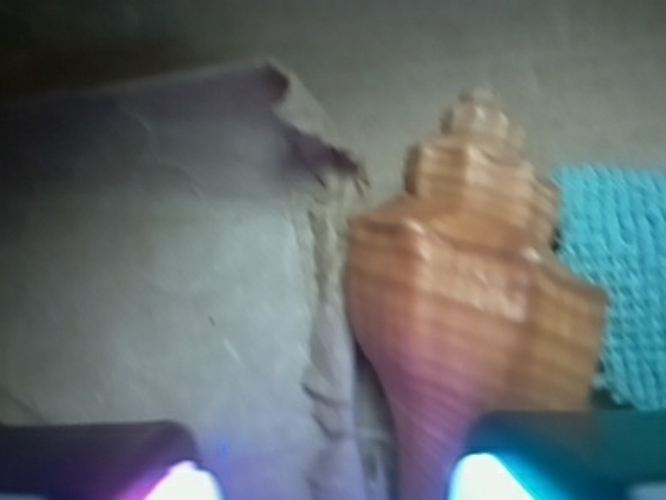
Tell me the distance between point <249, 180> and point <338, 250>. Answer in inches. Number only.
0.7
Quick check: how far is point <56, 5> from point <465, 341>? Answer in inches. Number only.
3.0
How far does point <517, 299> sit from point <232, 187>? Answer in inches. Number only.
1.7
Looking at this photo, what's the depth of point <465, 341>? Answer in inches. Number only.
2.6
